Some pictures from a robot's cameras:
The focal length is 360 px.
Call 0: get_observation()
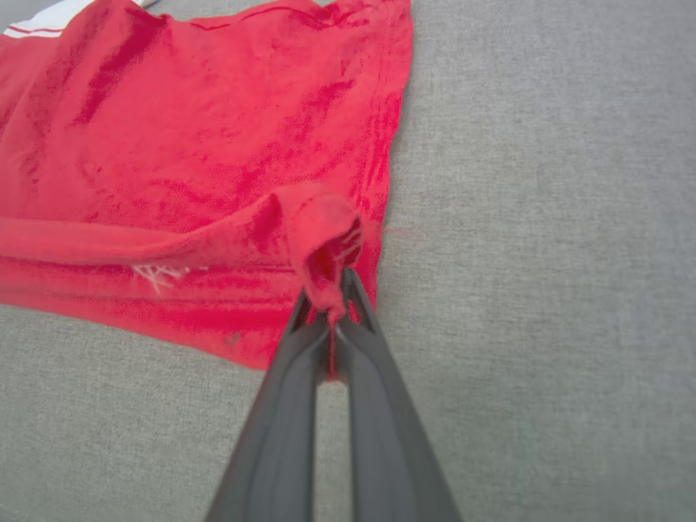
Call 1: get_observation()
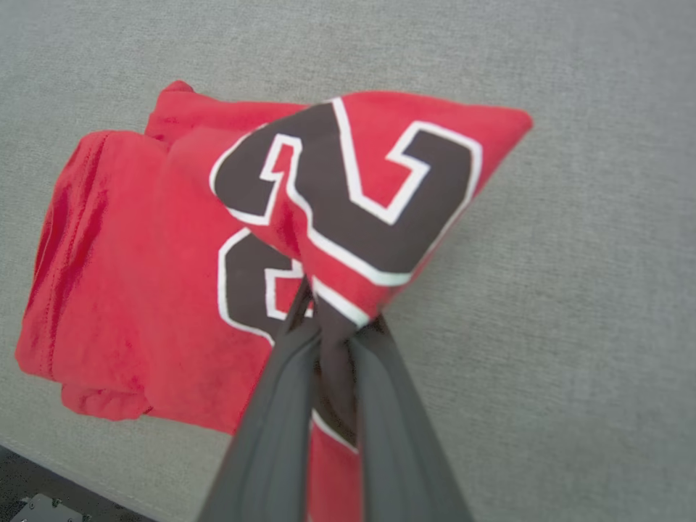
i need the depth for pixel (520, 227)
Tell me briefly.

Measured from the camera, pixel (520, 227) is 18.9cm away.

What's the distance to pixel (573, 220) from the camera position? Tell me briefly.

Measured from the camera, pixel (573, 220) is 18.8cm away.

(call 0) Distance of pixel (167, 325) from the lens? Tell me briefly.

Pixel (167, 325) has a depth from the camera of 17.9cm.

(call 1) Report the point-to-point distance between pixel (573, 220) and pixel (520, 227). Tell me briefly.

From pixel (573, 220) to pixel (520, 227) it is 2.7cm.

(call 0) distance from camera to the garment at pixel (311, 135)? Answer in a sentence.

The image puts the garment at pixel (311, 135) at a depth of 20.4cm.

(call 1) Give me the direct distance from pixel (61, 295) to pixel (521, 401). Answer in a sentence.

The vector from pixel (61, 295) to pixel (521, 401) has a length of 23.2cm.

